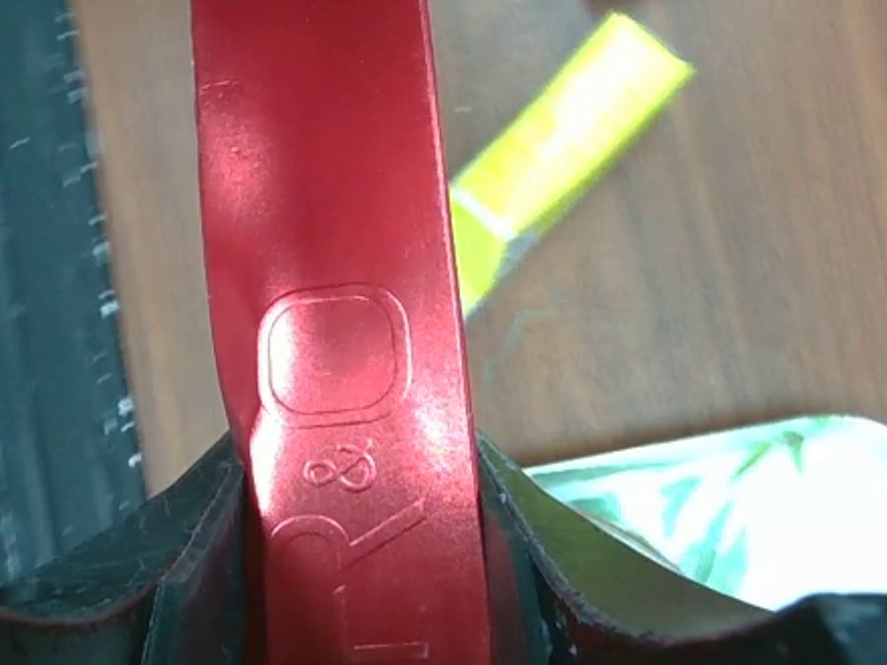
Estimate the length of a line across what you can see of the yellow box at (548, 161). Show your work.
True size ≈ 3.5 cm
Edge pixels: (511, 127), (582, 193)
Size in pixels = √((582 - 511)² + (193 - 127)²) = 97 px
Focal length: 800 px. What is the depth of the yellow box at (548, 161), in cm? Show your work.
Depth = focal length × true size / size in pixels = 800 × 3.5 / 97 = 28.9 cm
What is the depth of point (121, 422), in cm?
33.5
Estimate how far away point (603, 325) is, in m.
0.312
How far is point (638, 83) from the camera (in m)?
0.270
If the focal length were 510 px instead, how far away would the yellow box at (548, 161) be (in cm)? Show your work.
Depth = focal length × true size / size in pixels = 510 × 3.5 / 97 = 18.4 cm
